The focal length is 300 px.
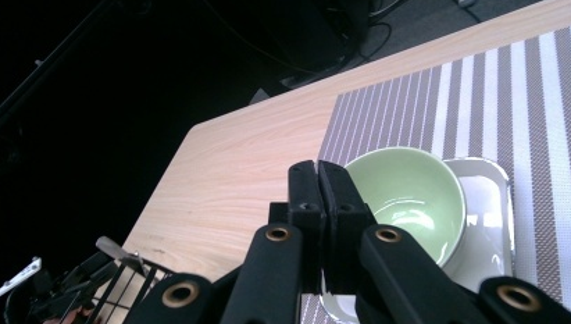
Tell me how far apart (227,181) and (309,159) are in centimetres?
18.5

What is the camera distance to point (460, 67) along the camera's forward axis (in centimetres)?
34.7

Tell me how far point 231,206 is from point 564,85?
1.395ft

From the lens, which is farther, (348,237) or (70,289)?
(70,289)

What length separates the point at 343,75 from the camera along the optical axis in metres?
0.496

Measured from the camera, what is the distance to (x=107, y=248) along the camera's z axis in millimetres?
236

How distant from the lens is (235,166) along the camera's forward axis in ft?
1.827

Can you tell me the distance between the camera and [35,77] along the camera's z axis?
40.44 inches

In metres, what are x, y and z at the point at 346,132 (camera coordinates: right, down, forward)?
(0.083, -0.040, 0.411)

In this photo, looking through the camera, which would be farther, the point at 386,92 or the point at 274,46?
the point at 274,46

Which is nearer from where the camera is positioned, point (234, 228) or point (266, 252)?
point (266, 252)

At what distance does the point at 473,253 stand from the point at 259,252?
23.2 centimetres

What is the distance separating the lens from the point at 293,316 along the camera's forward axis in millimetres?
49

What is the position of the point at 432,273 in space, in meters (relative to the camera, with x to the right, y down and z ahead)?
(0.028, 0.021, 0.057)

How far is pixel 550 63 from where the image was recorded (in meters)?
0.281

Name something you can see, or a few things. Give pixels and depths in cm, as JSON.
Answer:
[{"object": "green bowl", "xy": [413, 198], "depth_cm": 26.6}]

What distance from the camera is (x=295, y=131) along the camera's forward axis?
494 mm

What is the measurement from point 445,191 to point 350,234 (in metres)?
0.184
